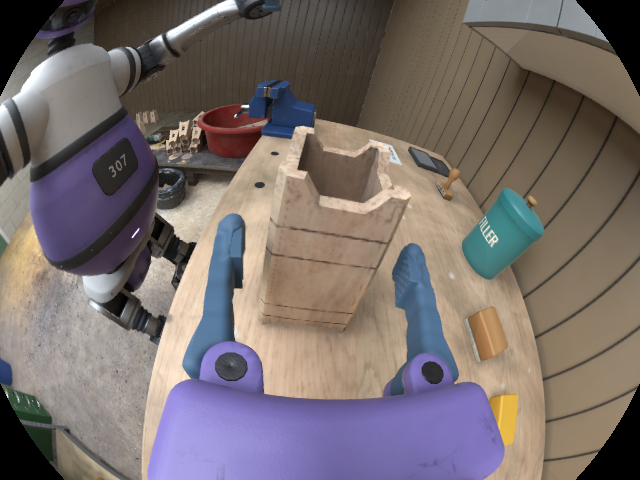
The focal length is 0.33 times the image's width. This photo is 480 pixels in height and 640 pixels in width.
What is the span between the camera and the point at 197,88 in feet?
6.419

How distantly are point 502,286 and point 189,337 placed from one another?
516mm

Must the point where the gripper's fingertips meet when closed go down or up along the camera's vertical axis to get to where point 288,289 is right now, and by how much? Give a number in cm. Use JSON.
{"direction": "down", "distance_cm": 3.1}

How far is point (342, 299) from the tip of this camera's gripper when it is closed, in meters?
0.048

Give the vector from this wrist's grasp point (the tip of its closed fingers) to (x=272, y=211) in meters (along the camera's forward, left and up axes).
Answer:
(-0.032, 0.027, 0.019)

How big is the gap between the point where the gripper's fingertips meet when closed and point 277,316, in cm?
9.3

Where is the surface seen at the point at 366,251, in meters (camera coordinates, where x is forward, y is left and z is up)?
(0.118, -0.026, -0.007)

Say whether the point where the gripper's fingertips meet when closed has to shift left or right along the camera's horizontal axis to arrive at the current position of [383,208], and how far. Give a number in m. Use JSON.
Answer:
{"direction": "right", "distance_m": 0.027}

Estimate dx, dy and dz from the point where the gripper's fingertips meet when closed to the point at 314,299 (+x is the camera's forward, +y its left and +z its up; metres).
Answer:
(0.022, 0.007, -0.041)

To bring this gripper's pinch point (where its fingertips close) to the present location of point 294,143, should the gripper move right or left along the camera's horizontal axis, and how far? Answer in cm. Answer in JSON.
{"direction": "left", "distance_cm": 1.9}

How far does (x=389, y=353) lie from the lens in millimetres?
205

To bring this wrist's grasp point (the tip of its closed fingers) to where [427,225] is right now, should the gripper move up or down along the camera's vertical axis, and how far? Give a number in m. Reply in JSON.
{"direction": "up", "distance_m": 0.032}

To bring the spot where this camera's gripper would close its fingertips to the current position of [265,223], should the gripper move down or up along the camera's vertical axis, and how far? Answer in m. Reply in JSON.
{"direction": "up", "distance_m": 0.028}

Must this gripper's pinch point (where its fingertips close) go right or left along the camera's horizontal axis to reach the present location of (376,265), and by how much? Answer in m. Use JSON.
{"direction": "right", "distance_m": 0.032}

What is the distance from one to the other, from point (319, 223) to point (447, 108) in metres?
0.920

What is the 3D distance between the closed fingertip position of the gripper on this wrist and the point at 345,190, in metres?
0.054

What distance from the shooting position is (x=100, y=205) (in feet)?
0.781

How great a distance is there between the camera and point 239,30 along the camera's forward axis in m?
1.434

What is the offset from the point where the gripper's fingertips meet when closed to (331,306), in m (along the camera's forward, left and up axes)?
(0.030, -0.006, -0.050)

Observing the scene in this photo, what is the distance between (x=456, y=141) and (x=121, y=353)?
187.5cm
